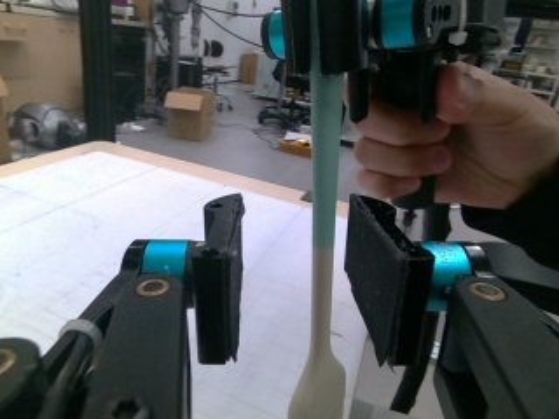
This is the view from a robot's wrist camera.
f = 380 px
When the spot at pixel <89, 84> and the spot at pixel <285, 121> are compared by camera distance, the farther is the spot at pixel <285, 121>.
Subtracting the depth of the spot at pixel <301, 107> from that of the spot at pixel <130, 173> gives -3.74m.
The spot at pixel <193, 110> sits 2.88m from the camera.
